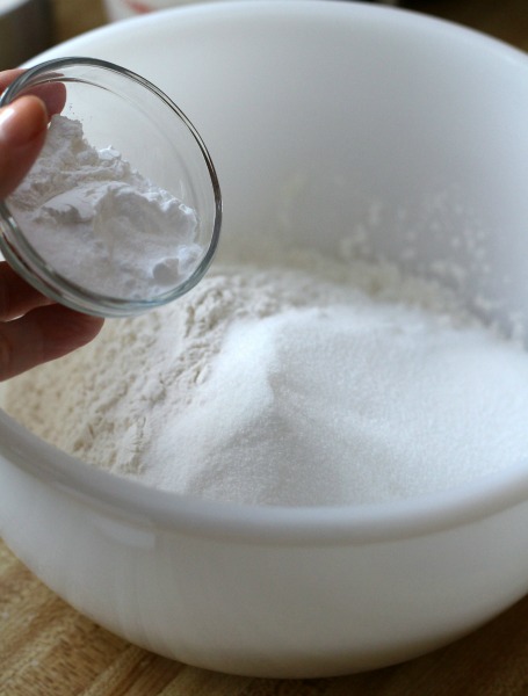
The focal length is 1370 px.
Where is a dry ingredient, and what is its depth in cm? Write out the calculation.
Location: (105, 219)
Edges: (35, 164), (183, 280)
Size in the image = √((183 − 35)² + (280 − 164)²) = 188 px
Real size ≈ 4.9 cm
Depth = focal length × real size ÷ size in the image = 1370 × 4.9 ÷ 188 = 35.7 cm
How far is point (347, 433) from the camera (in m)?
0.412
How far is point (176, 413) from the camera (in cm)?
41.6
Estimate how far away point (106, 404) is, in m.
0.426
